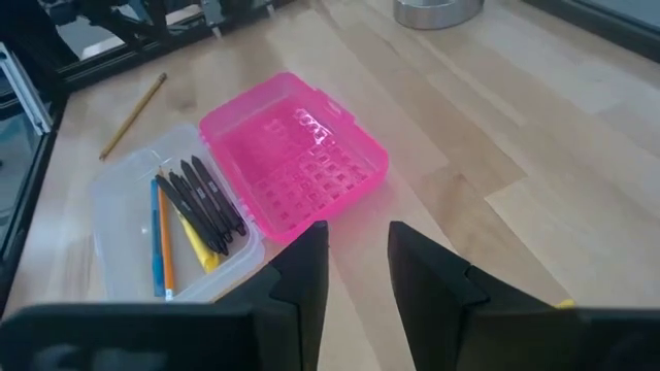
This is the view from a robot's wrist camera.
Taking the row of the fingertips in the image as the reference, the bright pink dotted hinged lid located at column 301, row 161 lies above it.
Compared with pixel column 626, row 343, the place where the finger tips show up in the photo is higher.
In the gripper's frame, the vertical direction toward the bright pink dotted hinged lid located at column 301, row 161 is down.
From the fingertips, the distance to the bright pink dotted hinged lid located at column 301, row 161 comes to 25.9 cm.
